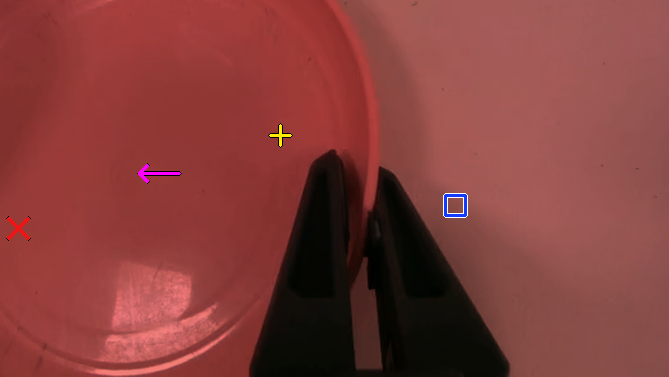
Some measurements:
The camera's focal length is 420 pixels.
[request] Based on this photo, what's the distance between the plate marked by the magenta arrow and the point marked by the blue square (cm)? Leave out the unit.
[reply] 11.4
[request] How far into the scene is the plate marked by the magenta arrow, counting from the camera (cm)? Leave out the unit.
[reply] 14.9
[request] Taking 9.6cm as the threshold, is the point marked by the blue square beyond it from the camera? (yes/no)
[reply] Yes
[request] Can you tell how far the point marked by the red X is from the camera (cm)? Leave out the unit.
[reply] 14.8
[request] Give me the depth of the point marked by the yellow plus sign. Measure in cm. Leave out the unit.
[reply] 14.5
